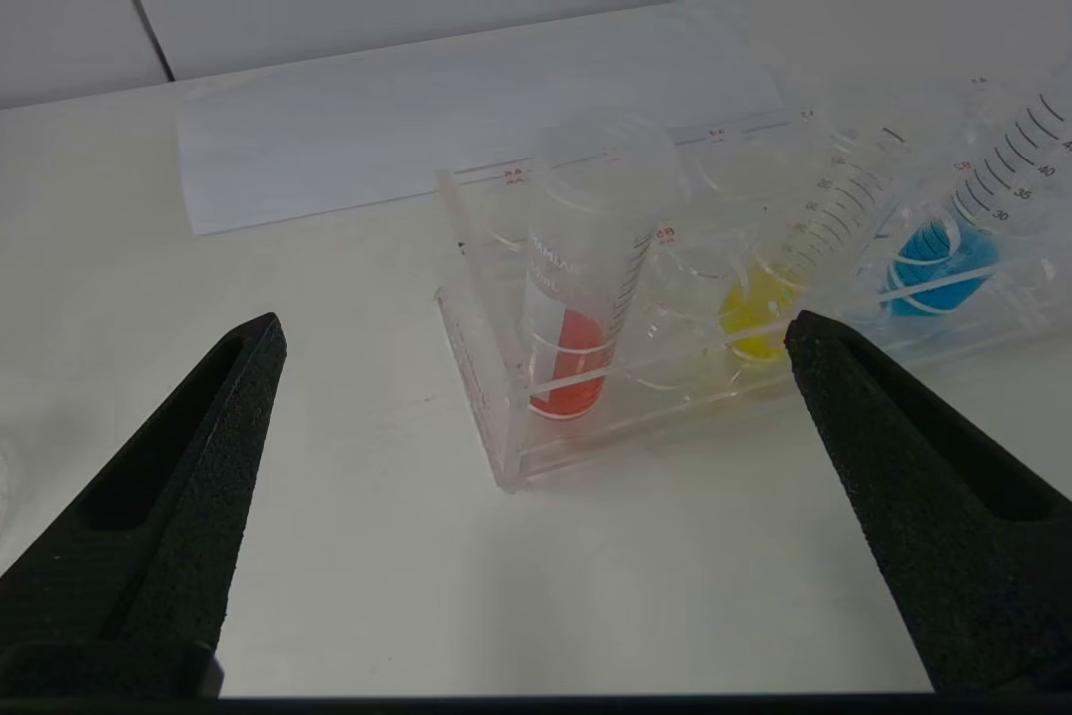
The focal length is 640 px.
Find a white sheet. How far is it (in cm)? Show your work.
Position in the image: (330, 135)
Endpoints: (181, 162), (744, 55)
Span in the image = sqrt((744 - 181)^2 + (162 - 55)^2) = 573 px
True span: about 30.1 cm
Distance = focal length * true span / span in the image = 640 * 30.1 / 573 = 33.6 cm
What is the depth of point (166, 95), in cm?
32.9
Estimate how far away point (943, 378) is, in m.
0.256
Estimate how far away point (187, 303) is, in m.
0.263
